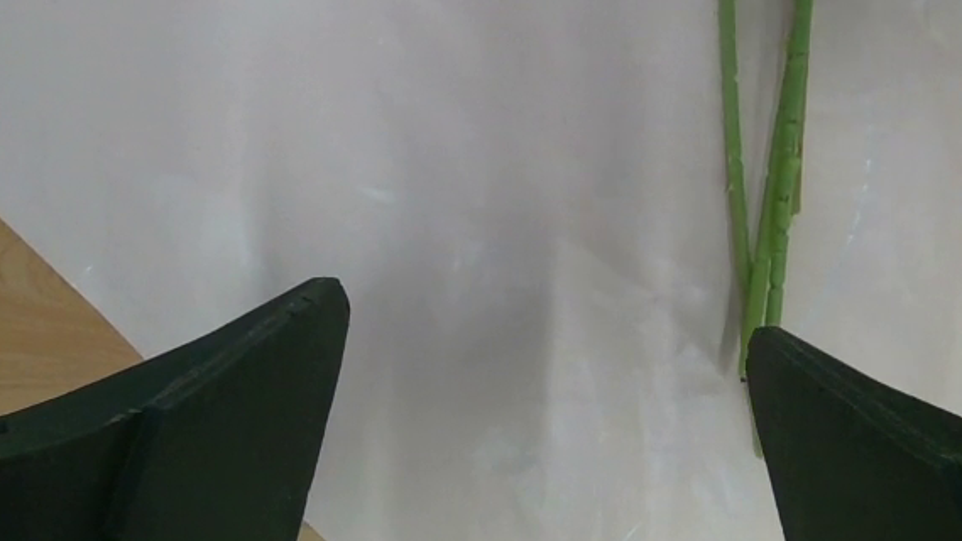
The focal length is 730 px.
To line up with the gripper, the stem seen at 787,142 must be moved to the left in this image.
Side of the paper seen at 279,61 the gripper is on (as seen in the image): right
